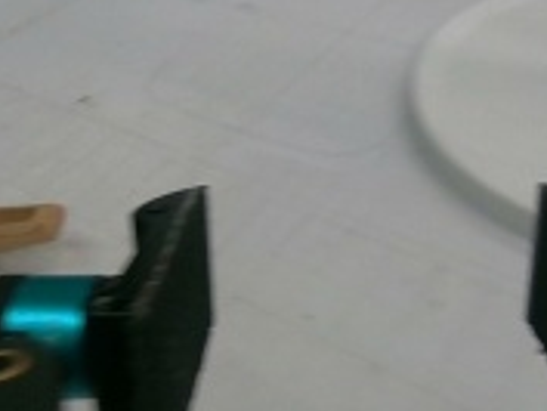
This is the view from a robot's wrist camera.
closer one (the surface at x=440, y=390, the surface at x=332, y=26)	the surface at x=440, y=390
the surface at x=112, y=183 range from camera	30 centimetres
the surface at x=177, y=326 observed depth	8 centimetres
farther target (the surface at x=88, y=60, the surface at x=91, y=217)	the surface at x=88, y=60
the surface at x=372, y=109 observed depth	32 centimetres
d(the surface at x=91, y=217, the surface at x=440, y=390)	16 centimetres
